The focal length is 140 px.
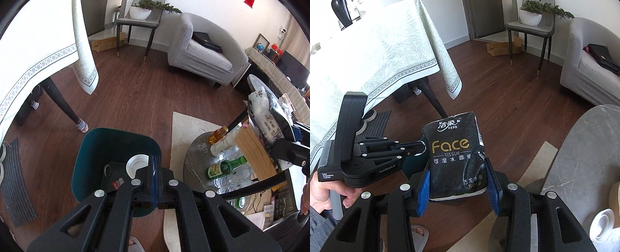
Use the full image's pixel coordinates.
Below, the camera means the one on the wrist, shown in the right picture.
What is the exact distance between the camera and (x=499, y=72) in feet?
3.814

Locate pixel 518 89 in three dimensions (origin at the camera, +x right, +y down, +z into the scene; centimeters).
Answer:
(42.4, -28.5, 98.1)

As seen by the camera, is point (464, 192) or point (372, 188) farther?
point (372, 188)

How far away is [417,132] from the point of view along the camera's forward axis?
0.866m

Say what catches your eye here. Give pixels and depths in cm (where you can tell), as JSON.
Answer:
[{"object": "black tissue pack", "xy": [455, 156], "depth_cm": 10.3}, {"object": "desk", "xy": [592, 149]}]

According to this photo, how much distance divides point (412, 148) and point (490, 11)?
100.99 inches

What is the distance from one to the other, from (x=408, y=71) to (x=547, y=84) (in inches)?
42.64

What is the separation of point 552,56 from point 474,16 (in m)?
1.333

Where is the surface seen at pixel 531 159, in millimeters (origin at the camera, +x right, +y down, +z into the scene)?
(351, 176, 637)

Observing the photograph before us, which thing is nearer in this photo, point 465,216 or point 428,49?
point 428,49

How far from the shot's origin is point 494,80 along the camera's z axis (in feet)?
3.564

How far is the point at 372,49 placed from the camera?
282 millimetres

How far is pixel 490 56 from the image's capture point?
1.406 m

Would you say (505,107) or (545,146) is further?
(505,107)

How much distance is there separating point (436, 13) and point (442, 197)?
201.1cm

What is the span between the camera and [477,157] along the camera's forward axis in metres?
0.106

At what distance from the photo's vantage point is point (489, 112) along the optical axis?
34.53 inches

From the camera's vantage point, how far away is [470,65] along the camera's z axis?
4.328 ft
